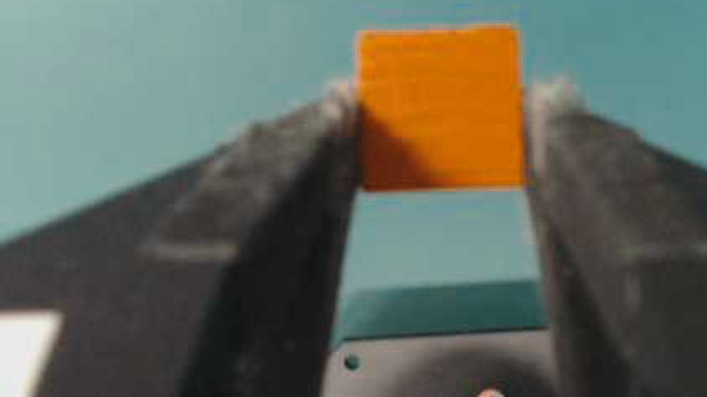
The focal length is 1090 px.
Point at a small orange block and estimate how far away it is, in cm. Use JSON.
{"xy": [439, 89], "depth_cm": 15.5}
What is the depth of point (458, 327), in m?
0.37
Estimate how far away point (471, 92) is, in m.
0.15
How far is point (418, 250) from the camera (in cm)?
37.5
